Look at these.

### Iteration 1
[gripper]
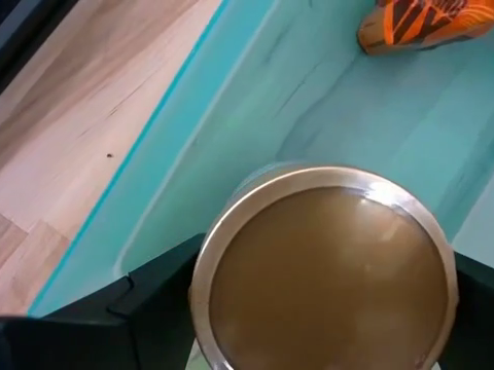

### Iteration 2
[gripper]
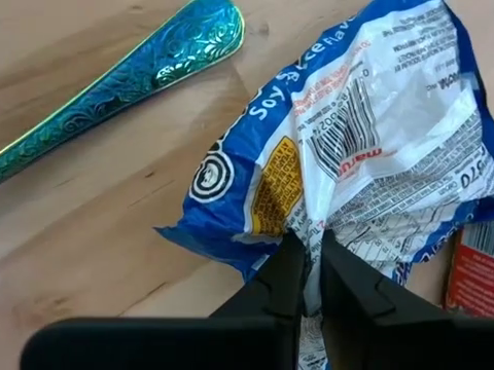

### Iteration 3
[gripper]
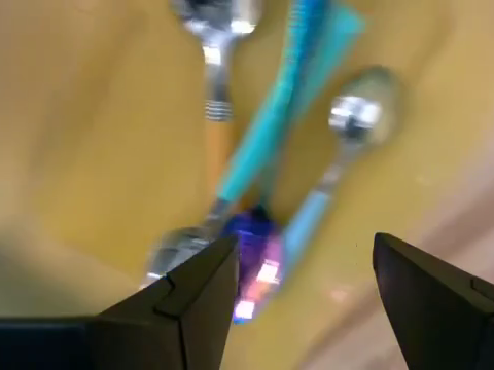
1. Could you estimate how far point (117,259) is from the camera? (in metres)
0.234
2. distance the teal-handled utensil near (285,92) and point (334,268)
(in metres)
0.115
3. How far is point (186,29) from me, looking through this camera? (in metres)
0.170
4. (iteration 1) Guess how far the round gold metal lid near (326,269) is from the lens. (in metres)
0.073
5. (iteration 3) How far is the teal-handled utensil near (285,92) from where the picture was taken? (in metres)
0.160
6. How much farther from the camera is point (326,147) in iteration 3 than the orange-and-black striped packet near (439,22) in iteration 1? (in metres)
0.042
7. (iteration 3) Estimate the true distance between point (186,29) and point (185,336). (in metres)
0.152
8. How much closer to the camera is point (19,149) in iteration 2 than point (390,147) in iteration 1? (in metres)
0.091
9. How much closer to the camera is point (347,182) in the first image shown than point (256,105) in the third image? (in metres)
0.103
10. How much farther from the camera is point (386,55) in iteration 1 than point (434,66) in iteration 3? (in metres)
0.033
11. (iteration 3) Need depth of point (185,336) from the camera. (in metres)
0.062
